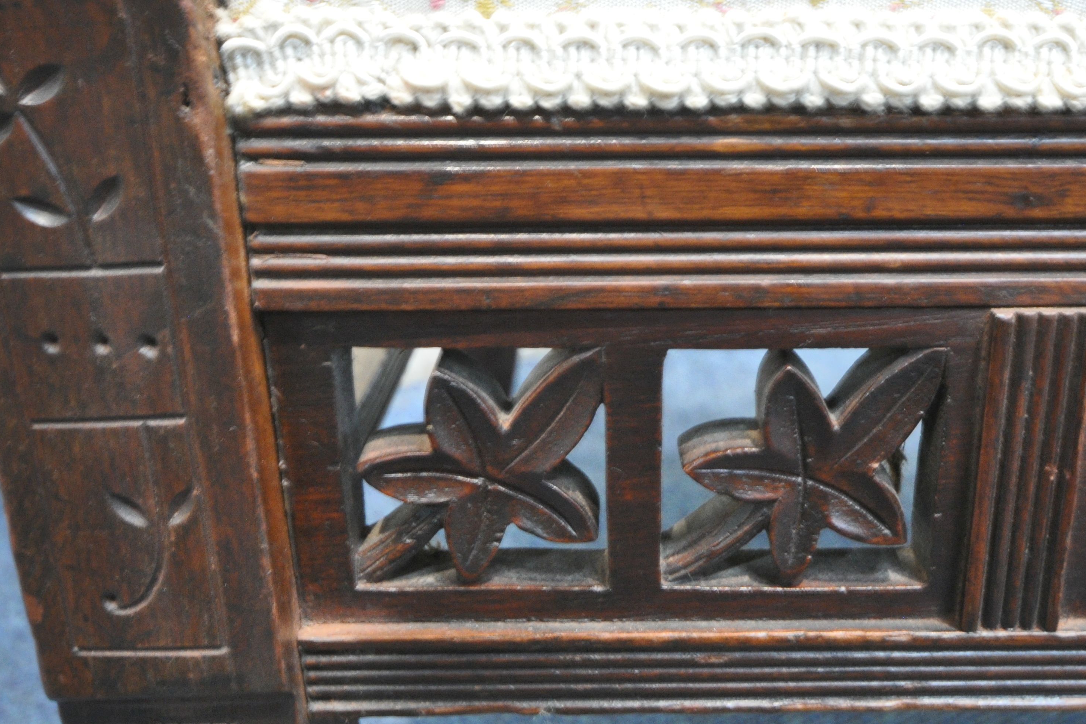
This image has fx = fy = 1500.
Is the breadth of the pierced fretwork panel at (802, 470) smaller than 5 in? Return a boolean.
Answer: True
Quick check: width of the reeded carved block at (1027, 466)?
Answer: 0.8 in.
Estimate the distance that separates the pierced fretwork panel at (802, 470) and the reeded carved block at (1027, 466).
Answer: 1.8 in.
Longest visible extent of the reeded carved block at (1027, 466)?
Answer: 2.5 in.
